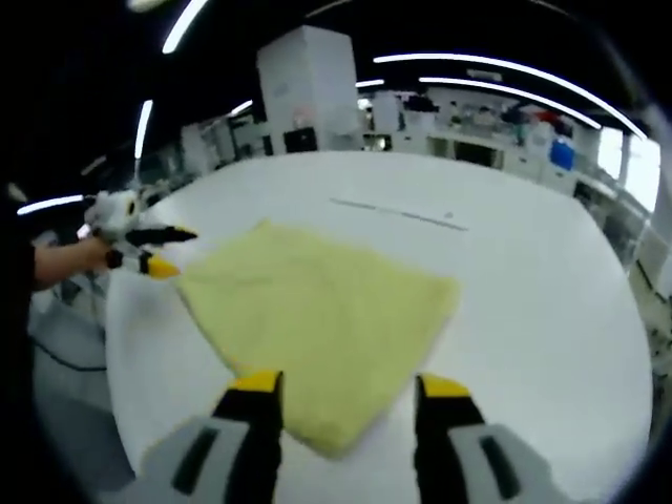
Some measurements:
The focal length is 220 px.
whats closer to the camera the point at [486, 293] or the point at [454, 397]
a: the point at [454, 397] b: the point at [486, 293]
a
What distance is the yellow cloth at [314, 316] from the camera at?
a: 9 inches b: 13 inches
a
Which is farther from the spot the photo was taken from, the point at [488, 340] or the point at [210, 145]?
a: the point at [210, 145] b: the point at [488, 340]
a
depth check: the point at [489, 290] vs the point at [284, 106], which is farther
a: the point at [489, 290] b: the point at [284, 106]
b
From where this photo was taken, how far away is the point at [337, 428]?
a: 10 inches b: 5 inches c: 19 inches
b
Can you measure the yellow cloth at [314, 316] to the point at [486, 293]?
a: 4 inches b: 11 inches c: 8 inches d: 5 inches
c
